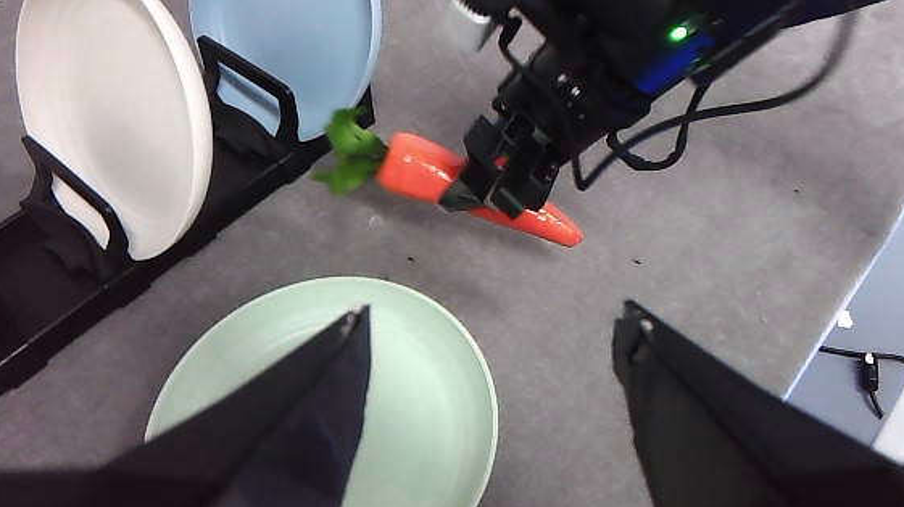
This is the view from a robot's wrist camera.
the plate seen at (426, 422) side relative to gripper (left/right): left
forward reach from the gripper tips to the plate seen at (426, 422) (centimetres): 25.2
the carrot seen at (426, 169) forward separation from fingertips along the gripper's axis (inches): 14.4
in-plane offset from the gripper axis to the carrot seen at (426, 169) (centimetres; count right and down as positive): [-4.8, 10.0]
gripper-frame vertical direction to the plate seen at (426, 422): down
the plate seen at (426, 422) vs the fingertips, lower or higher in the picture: lower
